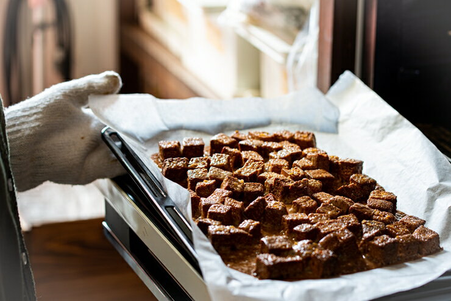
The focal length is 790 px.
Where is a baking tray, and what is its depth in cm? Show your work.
Pixel: (154, 197)
Opposite edges: (106, 127), (200, 274)
Size in pixels = √((200 − 106)² + (274 − 127)²) = 174 px
Actual size ≈ 20.3 cm
Depth = focal length × actual size ÷ size in pixels = 790 × 20.3 ÷ 174 = 92.2 cm
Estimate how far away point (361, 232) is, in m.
0.885
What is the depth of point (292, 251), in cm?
83.1
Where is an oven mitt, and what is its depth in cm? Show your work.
Pixel: (61, 134)
Opposite edges: (17, 188), (114, 72)
Size in pixels = √((114 − 17)² + (188 − 72)²) = 151 px
Actual size ≈ 21.2 cm
Depth = focal length × actual size ÷ size in pixels = 790 × 21.2 ÷ 151 = 110.9 cm
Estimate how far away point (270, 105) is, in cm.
127.3
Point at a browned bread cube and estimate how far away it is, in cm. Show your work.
Pixel: (278, 267)
Opposite edges: (255, 266), (304, 267)
Size in pixels = √((304 − 255)² + (267 − 266)²) = 49 px
Actual size ≈ 4.9 cm
Depth = focal length × actual size ÷ size in pixels = 790 × 4.9 ÷ 49 = 79.0 cm
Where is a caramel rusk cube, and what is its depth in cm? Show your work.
Pixel: (228, 237)
Opposite edges: (208, 235), (251, 239)
Size in pixels = √((251 − 208)² + (239 − 235)²) = 43 px
Actual size ≈ 4.6 cm
Depth = focal length × actual size ÷ size in pixels = 790 × 4.6 ÷ 43 = 84.5 cm
